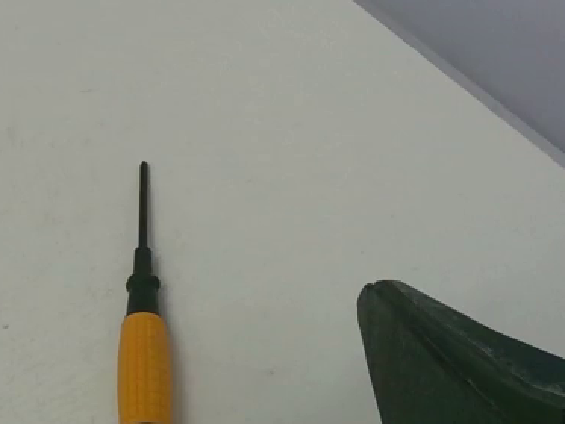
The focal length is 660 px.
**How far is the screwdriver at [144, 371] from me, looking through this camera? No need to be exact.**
26 centimetres

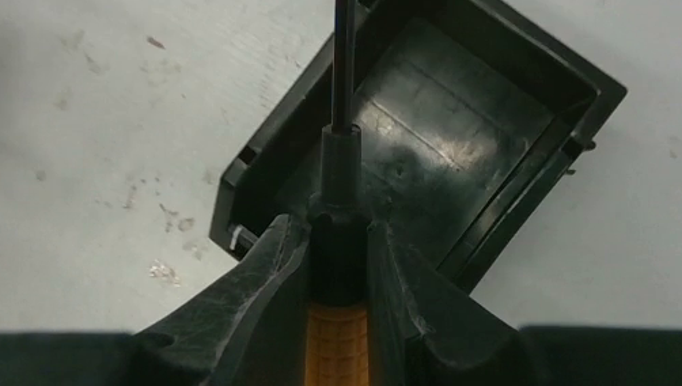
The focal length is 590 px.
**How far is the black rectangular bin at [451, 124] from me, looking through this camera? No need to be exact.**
33 centimetres

